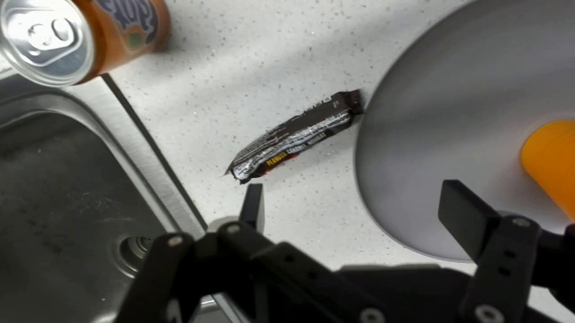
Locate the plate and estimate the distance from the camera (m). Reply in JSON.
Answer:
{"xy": [417, 153], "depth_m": 0.301}

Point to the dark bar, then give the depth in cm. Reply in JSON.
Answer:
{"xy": [294, 136], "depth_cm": 27.2}

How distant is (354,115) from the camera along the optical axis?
10.30 inches

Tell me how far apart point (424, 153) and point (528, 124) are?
89mm

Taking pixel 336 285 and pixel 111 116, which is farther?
pixel 111 116

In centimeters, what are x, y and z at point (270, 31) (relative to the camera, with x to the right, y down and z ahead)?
(-1.6, -10.0, 26.0)

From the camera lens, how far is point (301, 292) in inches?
3.13

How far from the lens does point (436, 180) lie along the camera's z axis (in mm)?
313

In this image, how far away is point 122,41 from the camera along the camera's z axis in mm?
194

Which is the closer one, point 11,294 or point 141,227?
point 141,227

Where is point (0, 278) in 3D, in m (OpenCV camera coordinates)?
(-0.518, 0.216, 0.586)

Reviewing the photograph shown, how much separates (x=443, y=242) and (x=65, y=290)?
65.6 centimetres

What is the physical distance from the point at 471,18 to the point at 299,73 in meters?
0.135

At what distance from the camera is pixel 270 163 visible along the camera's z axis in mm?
292

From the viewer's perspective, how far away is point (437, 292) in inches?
3.33

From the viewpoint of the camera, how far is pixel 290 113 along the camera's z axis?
0.292m

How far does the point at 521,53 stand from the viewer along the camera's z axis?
0.257m

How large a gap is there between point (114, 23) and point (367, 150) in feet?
0.697

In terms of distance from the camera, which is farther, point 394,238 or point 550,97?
point 394,238
